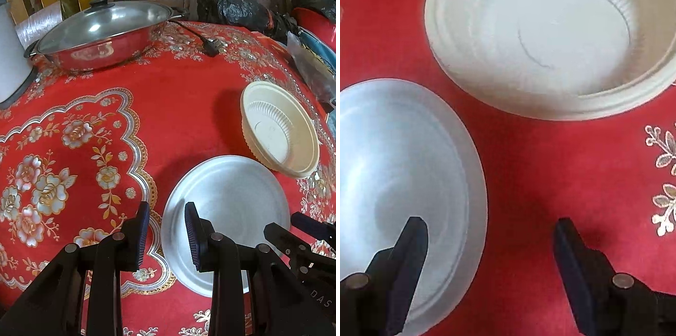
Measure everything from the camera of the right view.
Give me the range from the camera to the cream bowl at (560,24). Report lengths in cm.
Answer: 17.1 centimeters.
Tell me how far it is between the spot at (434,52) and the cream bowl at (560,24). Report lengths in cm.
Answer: 8.8 centimeters.
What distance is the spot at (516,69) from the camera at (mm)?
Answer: 171 millimeters.
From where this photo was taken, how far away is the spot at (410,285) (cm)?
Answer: 9.1 centimeters.
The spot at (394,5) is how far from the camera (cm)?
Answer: 21.0 centimeters.
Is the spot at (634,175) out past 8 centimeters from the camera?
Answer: Yep.
